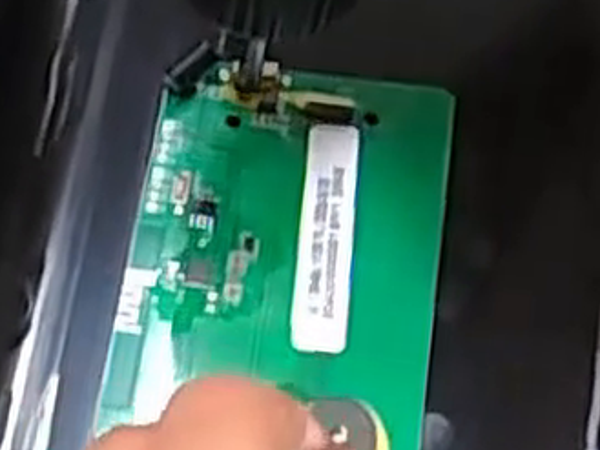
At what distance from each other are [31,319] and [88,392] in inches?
0.76

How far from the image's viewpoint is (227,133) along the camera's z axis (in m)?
0.274

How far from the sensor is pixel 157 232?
264 millimetres

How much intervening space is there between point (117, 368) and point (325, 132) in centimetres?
6.5

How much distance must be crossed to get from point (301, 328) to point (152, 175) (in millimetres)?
45

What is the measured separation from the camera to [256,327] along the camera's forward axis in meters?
0.254

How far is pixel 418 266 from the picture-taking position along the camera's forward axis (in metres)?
0.265

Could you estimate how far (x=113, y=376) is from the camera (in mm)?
255

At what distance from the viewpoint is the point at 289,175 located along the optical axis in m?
0.271

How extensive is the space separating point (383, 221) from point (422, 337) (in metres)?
0.026

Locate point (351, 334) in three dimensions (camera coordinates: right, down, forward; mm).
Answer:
(10, 21, 256)

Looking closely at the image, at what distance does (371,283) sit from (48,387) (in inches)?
2.61

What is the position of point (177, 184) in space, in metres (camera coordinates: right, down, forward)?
(-0.025, -0.008, 0.268)

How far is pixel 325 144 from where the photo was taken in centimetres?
27.3

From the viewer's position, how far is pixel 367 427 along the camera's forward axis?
0.796ft

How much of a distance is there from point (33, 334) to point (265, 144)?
0.199 feet

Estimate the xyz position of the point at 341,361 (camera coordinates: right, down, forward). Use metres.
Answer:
(0.008, 0.026, 0.253)

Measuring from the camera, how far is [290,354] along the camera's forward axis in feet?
0.829
